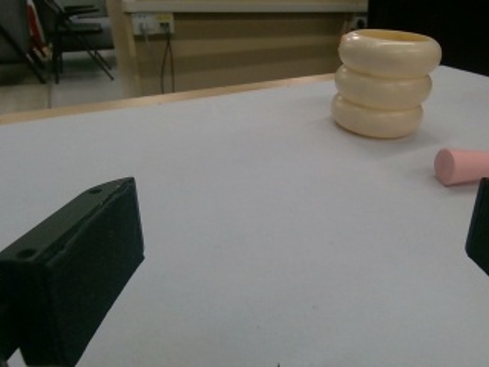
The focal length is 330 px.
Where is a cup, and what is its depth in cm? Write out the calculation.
Position in the image: (388, 57)
Edges: (335, 77), (430, 89)
Apparent span = sqrt((430 - 335)^2 + (89 - 77)^2) = 96 px
Real span ≈ 9.9 cm
Distance = focal length * real span / apparent span = 330 * 9.9 / 96 = 34.0 cm
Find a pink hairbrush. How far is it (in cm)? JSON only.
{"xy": [463, 165], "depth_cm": 27.0}
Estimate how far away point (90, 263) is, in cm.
6.9
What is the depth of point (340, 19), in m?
1.85
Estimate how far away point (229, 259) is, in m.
0.21
